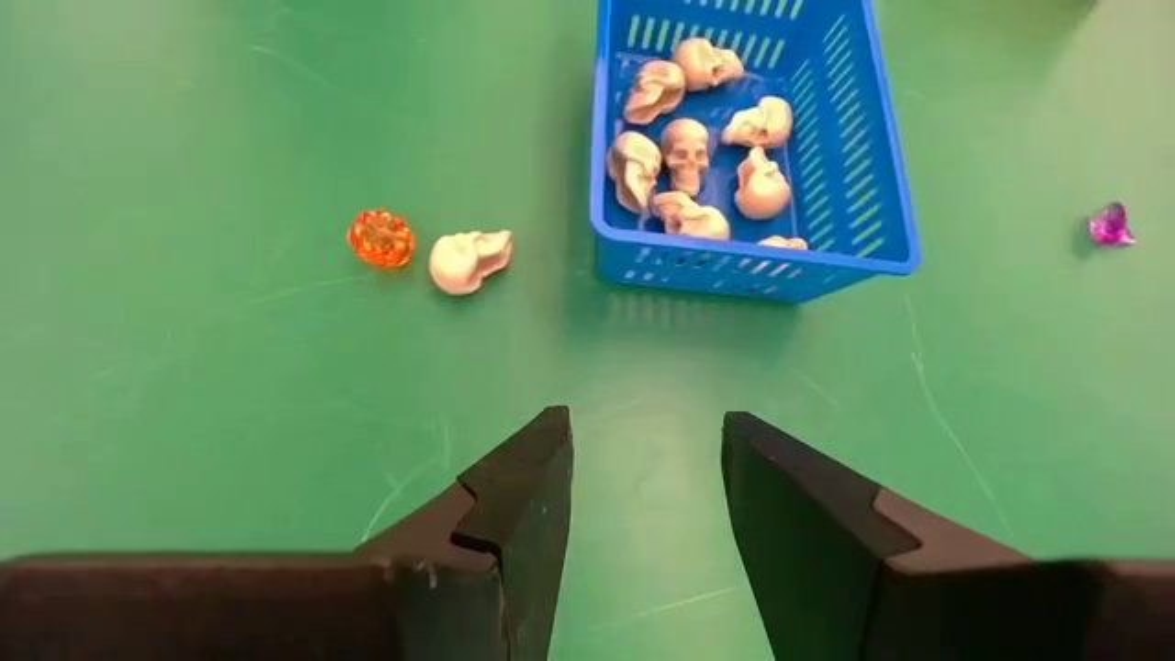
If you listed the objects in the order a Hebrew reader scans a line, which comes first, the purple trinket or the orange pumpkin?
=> the purple trinket
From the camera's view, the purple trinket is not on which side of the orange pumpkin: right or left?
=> left
